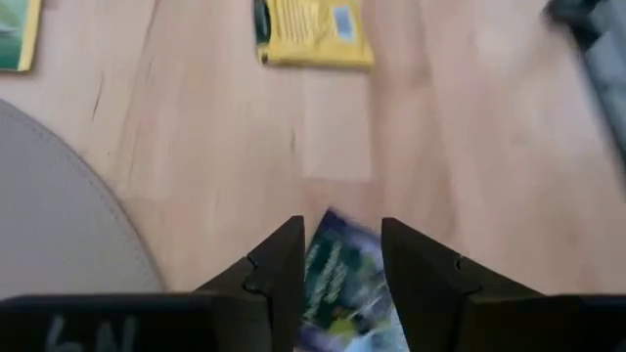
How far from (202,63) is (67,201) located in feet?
0.326

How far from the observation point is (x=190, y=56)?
0.182 meters

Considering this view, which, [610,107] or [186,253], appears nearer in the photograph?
[186,253]

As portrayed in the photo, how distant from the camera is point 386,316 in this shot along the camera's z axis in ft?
0.508

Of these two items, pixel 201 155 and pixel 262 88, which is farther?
pixel 262 88

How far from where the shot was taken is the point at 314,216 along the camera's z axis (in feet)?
0.544

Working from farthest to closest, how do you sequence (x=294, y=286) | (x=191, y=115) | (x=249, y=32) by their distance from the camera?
(x=249, y=32), (x=191, y=115), (x=294, y=286)

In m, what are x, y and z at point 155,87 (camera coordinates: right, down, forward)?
(-0.087, -0.049, 0.170)

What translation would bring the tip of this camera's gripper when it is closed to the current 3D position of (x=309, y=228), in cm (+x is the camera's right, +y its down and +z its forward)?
(-1.3, 0.6, 5.3)

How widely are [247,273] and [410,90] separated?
0.608 ft

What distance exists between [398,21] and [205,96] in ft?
0.512

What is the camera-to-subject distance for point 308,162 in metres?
0.176

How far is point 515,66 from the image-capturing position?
25.2cm

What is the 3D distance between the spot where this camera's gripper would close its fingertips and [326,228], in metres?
0.054

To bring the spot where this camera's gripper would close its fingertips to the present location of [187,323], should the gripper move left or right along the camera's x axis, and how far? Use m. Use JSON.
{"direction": "left", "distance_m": 0.024}

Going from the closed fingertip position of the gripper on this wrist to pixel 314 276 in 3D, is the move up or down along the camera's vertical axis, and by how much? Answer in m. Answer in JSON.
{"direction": "down", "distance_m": 0.028}

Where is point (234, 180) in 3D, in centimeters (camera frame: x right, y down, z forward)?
(-4.2, 0.1, 16.2)

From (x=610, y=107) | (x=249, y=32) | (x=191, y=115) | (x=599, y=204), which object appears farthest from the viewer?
(x=610, y=107)

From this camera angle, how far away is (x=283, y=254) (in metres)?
0.077

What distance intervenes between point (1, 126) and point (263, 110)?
121mm

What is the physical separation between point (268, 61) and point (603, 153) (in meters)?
0.258

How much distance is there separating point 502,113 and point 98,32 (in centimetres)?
26.4

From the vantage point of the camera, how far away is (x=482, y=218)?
19.1cm

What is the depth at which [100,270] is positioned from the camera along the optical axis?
0.133 m

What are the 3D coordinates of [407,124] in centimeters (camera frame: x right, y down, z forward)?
(5.9, -3.5, 20.3)

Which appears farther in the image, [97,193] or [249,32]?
[249,32]

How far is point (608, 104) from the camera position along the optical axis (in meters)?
0.261
